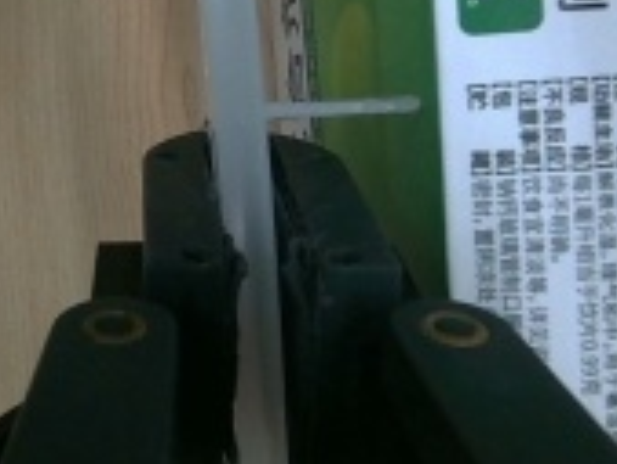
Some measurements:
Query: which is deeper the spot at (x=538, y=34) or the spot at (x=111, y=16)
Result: the spot at (x=111, y=16)
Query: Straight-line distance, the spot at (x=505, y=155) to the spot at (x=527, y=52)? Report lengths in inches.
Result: approximately 0.4 inches
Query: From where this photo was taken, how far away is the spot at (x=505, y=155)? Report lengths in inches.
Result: approximately 3.1 inches
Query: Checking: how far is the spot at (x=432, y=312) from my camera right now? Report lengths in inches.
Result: approximately 2.9 inches
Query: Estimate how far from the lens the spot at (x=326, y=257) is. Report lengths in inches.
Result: approximately 3.0 inches
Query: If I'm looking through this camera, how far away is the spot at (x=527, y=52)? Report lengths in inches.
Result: approximately 2.8 inches
